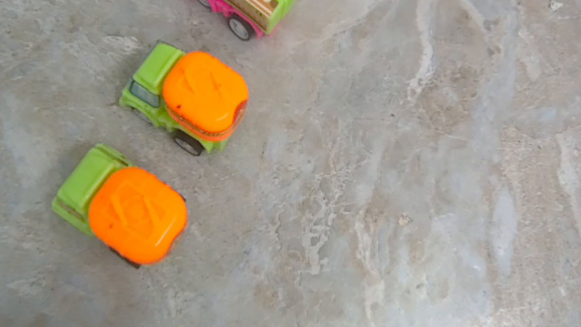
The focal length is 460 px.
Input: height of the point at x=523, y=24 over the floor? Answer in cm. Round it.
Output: 0 cm.
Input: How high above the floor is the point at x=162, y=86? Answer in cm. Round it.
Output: 3 cm.
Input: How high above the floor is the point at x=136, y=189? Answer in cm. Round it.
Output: 4 cm.
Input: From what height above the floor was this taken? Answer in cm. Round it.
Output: 20 cm.
